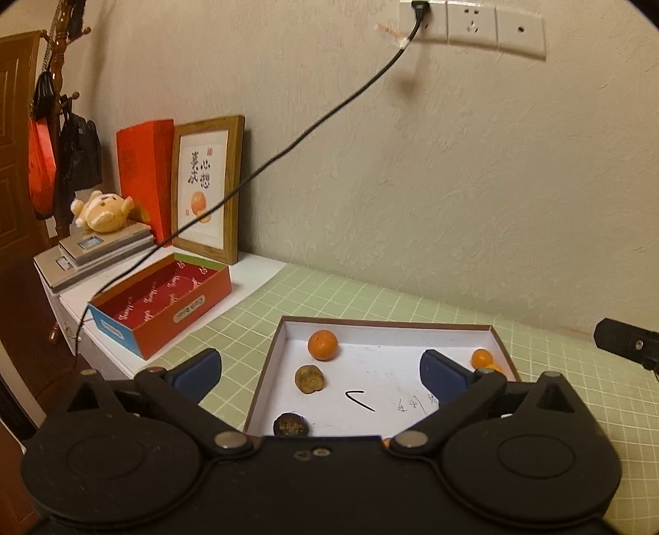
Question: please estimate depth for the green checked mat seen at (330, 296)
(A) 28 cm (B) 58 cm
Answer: (B)

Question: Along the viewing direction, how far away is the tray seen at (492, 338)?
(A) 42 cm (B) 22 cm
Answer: (A)

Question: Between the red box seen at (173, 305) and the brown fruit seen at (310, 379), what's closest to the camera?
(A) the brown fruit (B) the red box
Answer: (A)

